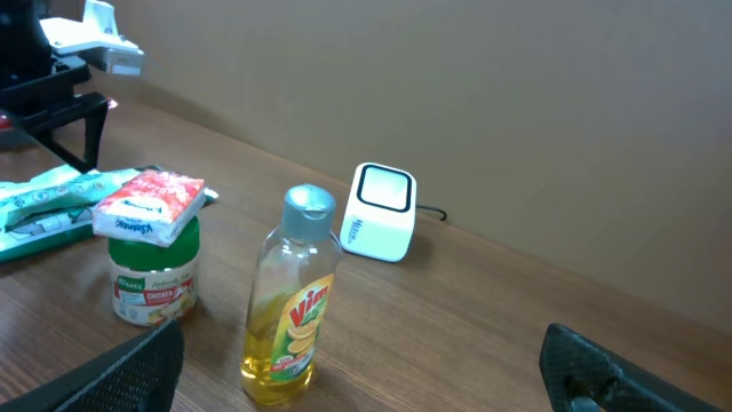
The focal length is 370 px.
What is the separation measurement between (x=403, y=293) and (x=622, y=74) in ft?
1.314

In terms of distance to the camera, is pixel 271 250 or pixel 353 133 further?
pixel 353 133

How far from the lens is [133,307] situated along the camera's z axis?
0.293 m

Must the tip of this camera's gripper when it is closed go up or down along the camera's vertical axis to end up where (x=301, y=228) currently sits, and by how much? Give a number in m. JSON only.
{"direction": "up", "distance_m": 0.021}

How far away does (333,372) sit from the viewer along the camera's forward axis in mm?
311

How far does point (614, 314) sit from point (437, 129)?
362mm

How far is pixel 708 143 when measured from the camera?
464 millimetres

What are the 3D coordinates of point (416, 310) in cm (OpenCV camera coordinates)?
(6.0, 11.7, 41.0)

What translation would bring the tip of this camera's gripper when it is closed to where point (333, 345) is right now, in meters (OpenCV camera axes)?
(-0.026, 0.093, 0.243)

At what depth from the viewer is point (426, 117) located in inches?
23.52

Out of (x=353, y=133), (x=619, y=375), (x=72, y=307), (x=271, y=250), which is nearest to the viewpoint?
(x=619, y=375)

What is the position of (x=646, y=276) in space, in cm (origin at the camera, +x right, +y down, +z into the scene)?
(41.9, 10.5, 54.1)

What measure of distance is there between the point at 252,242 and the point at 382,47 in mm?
366

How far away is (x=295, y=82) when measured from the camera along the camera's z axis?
67.3 cm

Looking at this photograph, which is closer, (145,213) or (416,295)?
(145,213)

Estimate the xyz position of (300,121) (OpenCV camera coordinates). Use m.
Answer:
(-0.116, -0.155, 0.695)

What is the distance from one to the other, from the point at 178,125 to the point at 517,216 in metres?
0.673

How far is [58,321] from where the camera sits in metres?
0.292

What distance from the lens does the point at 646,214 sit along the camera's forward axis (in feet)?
1.693

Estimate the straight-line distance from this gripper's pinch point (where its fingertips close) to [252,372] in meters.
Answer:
0.206

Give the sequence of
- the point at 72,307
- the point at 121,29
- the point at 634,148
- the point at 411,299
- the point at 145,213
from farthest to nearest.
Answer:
1. the point at 121,29
2. the point at 634,148
3. the point at 411,299
4. the point at 72,307
5. the point at 145,213

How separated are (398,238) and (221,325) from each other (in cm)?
23.1

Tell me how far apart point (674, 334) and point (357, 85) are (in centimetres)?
58.3

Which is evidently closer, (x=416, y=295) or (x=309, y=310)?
(x=309, y=310)

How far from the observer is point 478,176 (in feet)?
1.948

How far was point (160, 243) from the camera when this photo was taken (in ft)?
0.880

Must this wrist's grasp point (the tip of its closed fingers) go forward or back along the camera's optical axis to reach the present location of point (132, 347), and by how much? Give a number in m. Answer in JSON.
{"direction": "back", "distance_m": 0.019}
